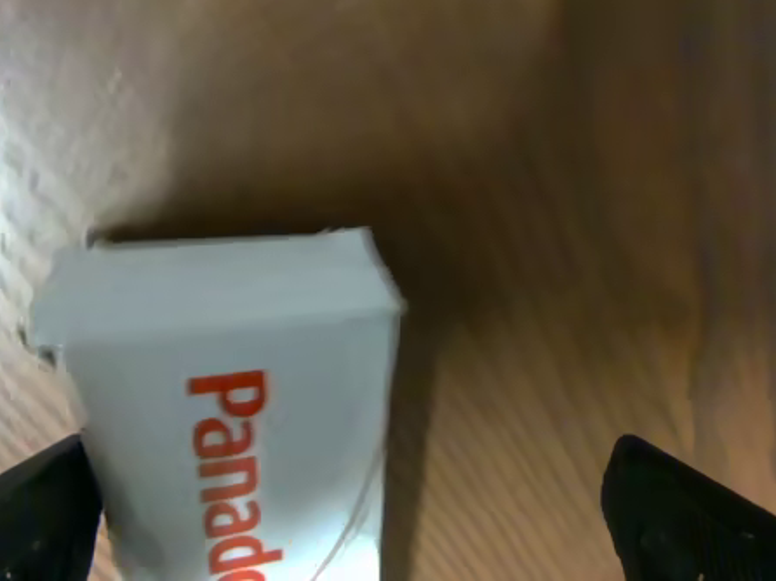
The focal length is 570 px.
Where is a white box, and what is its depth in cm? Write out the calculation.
Location: (223, 355)
Edge pixels: (79, 404), (388, 404)
Size in the image = 388 − 79 = 309 px
True size ≈ 4.5 cm
Depth = focal length × true size ÷ size in the image = 570 × 4.5 ÷ 309 = 8.3 cm
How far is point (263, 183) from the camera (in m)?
0.093
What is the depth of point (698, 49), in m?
0.095
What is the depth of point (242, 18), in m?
0.082
